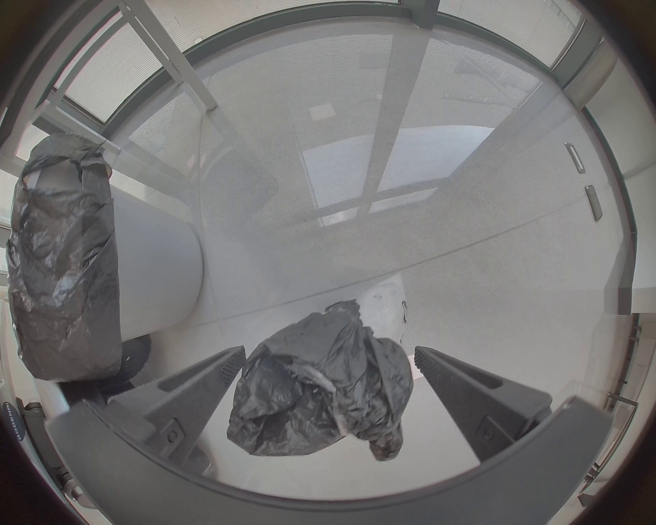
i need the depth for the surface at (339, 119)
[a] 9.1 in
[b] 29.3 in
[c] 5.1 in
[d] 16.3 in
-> [a]
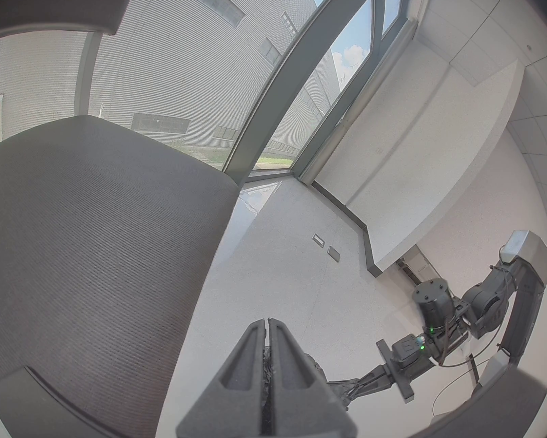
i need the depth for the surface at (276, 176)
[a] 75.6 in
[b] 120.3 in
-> [a]
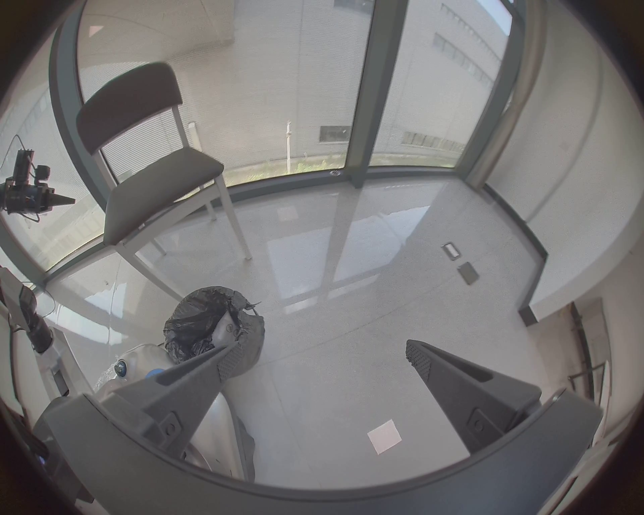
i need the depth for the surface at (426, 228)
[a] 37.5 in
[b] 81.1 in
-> [a]
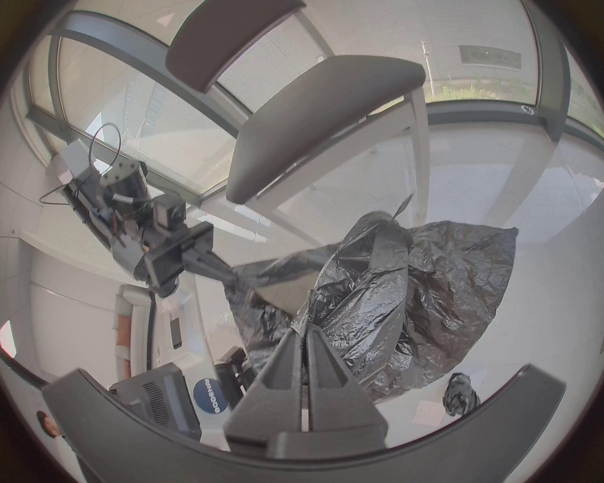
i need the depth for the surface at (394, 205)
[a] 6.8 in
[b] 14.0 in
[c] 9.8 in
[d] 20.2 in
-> [d]
